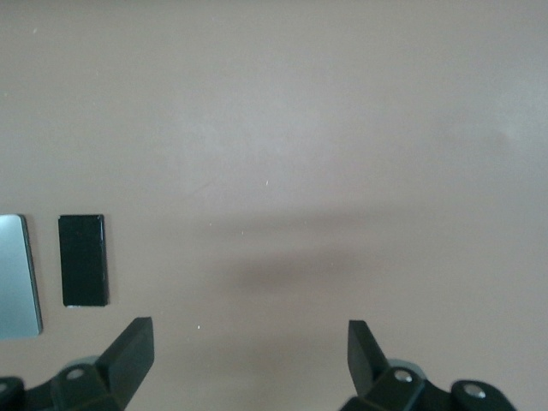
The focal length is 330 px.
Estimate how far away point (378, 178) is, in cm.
55.5
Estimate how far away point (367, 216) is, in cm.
56.1
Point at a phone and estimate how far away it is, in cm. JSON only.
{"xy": [82, 248], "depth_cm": 54.8}
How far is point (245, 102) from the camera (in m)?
0.54
